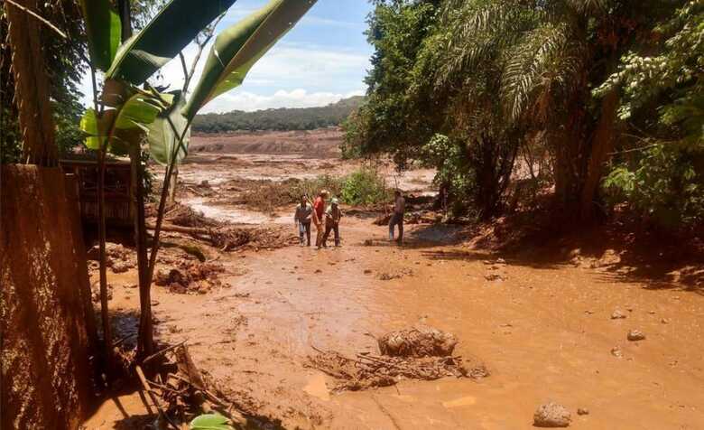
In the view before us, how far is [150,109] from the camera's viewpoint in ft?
11.1

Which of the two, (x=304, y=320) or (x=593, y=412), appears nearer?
(x=593, y=412)

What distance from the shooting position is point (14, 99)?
3.34 m

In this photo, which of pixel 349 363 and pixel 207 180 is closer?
pixel 349 363

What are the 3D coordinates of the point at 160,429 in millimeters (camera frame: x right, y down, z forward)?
(-1177, 1315, 3275)

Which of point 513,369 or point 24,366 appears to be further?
point 513,369

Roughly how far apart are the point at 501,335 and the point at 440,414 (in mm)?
2329

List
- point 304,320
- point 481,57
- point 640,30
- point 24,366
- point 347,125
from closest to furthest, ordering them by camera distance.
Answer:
point 24,366, point 304,320, point 640,30, point 481,57, point 347,125

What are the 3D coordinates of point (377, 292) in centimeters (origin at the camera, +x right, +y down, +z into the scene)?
(42, 126, 873)

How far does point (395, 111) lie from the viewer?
723 inches

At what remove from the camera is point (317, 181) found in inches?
1058

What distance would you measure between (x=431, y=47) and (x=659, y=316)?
889cm

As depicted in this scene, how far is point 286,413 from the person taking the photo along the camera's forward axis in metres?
4.16

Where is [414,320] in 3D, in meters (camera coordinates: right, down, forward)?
(0.84, 1.40, 7.12)

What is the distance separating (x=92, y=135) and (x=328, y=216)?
32.3 feet

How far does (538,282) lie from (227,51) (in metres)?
7.40

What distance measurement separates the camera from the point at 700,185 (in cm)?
822

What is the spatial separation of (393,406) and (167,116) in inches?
115

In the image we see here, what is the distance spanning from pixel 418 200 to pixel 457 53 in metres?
14.7

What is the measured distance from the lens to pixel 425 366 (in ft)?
17.3

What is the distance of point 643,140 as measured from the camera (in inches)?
343

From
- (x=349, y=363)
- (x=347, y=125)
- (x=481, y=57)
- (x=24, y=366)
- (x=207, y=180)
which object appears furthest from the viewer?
(x=207, y=180)

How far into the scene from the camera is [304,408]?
4297 millimetres
